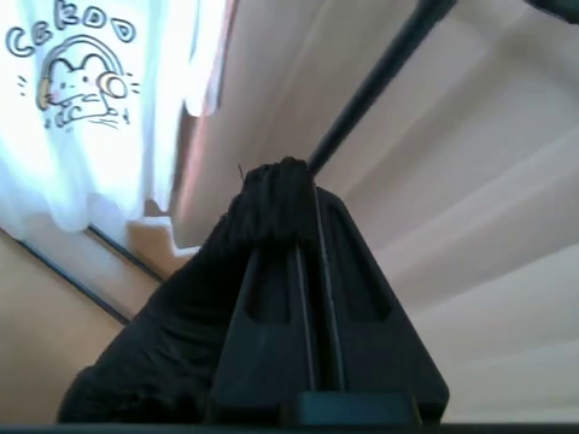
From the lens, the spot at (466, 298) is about 77.6 centimeters away.
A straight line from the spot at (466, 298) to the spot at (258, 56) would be 59.5 centimeters long.
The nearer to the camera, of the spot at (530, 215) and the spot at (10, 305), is the spot at (530, 215).
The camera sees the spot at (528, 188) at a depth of 55.1 centimeters.
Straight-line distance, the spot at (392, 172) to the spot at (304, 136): 16.8 centimeters.
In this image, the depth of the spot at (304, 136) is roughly 71.1 centimeters.
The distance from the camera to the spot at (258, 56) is 63.9 centimeters.
